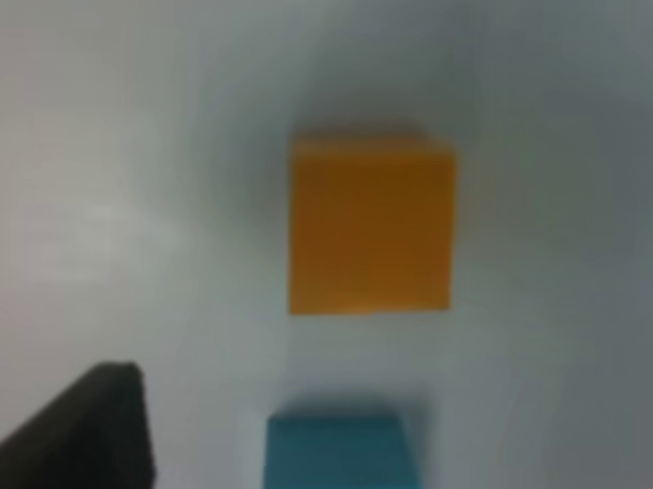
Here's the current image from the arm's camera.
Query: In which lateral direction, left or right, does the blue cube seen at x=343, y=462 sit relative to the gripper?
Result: left
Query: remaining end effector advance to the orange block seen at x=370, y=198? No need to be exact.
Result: 0.08 metres
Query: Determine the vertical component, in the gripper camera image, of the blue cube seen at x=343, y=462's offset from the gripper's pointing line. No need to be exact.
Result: down by 0.08 metres
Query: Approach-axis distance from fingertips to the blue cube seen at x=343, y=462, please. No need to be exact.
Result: 0.08 metres
